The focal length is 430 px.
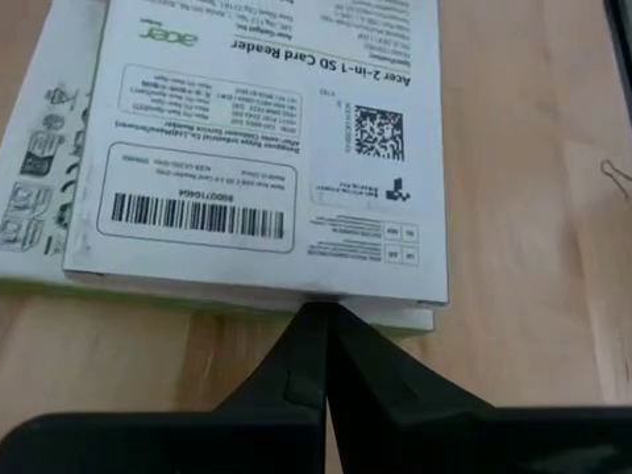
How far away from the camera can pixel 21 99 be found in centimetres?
10.3

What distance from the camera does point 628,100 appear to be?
22.7 cm

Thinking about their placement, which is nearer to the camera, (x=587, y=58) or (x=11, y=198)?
(x=11, y=198)

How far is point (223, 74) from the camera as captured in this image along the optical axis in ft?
0.346

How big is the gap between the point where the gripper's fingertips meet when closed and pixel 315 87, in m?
0.060

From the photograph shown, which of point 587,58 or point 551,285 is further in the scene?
point 587,58

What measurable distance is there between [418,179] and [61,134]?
93 mm

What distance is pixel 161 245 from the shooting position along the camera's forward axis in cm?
9.1

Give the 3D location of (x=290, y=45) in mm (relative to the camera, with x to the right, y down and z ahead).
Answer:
(-7, -51, 114)

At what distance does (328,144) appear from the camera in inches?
4.32

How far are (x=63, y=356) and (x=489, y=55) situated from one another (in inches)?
8.11

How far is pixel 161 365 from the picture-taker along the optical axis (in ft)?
0.348

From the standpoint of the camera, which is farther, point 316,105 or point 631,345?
point 631,345

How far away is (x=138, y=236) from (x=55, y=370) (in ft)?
0.135

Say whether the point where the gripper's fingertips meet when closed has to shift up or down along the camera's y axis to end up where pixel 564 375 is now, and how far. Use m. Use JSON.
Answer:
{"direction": "down", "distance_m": 0.027}

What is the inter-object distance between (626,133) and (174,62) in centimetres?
21.4

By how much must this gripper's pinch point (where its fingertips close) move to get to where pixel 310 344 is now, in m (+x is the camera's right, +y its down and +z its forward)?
(-0.002, 0.000, -0.030)

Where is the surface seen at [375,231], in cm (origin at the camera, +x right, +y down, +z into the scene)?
(1.5, -0.1, 10.8)

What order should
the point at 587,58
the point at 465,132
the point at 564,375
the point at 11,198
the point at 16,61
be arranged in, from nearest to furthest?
1. the point at 11,198
2. the point at 16,61
3. the point at 564,375
4. the point at 465,132
5. the point at 587,58

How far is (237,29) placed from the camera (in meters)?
0.110

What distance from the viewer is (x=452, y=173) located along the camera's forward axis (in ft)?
0.546

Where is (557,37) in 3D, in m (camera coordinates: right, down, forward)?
(0.121, -0.101, 0.225)

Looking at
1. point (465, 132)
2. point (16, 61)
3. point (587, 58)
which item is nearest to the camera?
point (16, 61)

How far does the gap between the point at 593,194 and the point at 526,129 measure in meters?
0.039

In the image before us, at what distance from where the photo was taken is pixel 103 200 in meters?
0.089

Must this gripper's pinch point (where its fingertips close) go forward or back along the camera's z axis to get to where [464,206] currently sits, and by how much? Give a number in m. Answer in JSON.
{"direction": "forward", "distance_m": 0.053}
